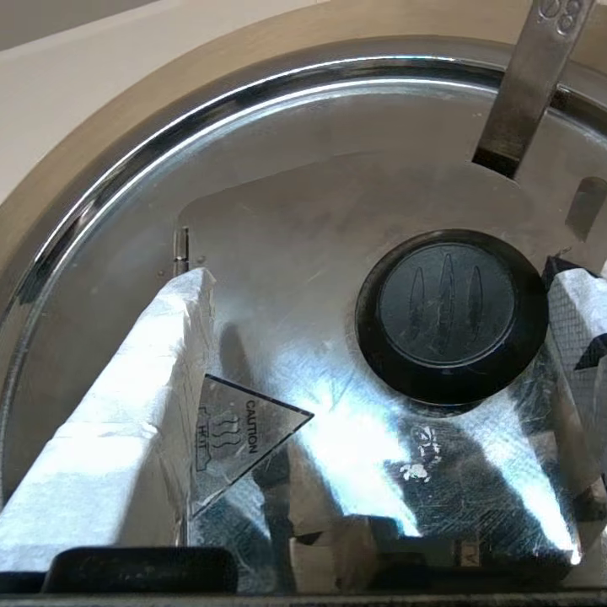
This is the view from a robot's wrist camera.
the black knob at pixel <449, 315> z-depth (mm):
90
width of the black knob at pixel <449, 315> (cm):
3.1
